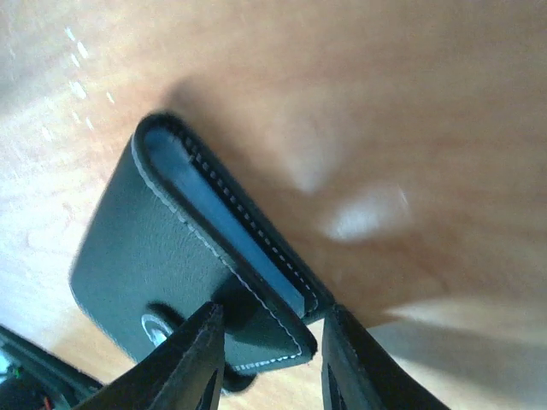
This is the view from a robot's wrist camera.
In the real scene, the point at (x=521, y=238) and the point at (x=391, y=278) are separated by 1 in, point to point.
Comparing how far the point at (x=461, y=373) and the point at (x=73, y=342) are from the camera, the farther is the point at (x=73, y=342).
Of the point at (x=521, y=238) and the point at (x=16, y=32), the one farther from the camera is the point at (x=16, y=32).
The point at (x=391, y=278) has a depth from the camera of 3 in.
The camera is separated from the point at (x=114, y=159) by 5 in.
